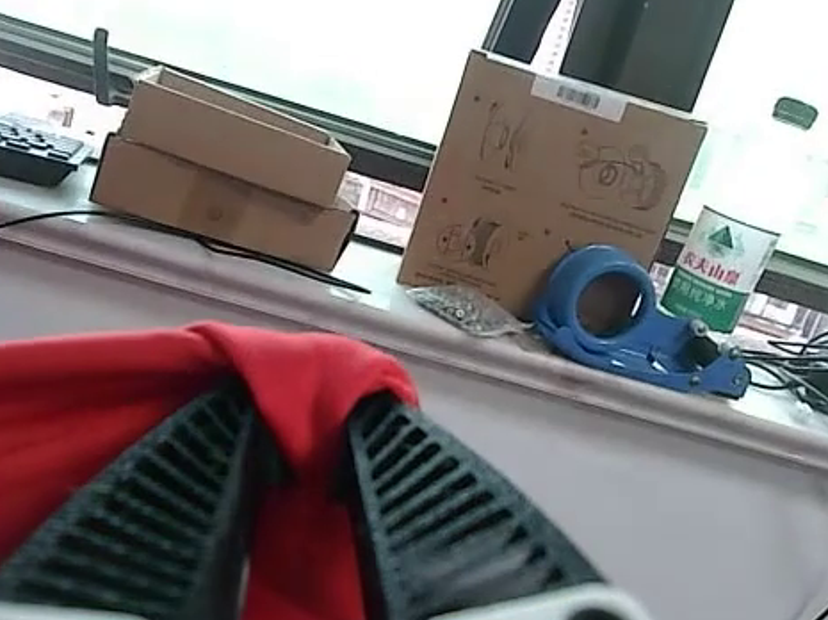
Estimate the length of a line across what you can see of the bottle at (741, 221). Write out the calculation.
Real size ≈ 19.2 cm
Edges: (696, 318), (798, 100)
Size in the image = √((798 − 696)² + (318 − 100)²) = 241 px
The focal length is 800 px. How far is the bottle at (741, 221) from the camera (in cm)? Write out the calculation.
Depth = focal length × real size / size in the image = 800 × 19.2 / 241 = 63.7 cm
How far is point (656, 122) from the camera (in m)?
0.642
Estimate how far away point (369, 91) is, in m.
1.026
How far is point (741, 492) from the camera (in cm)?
65.8
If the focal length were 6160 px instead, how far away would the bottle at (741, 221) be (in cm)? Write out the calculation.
Depth = focal length × real size / size in the image = 6160 × 19.2 / 241 = 490.8 cm
